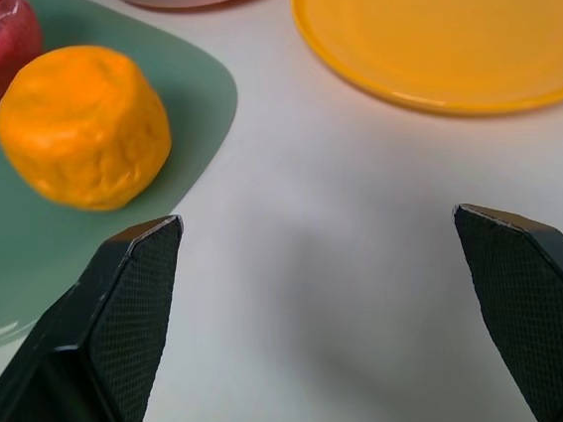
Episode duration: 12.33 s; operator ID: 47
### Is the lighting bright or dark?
The lighting is fairly bright, with soft shadows on the white surface.

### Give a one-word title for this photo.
Tabletop

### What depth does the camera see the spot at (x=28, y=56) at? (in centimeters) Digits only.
21.1

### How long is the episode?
The episode lasts 12.33 s.

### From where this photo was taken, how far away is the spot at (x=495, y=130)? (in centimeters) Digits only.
19.8

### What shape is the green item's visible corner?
The green item's visible corner is rounded.

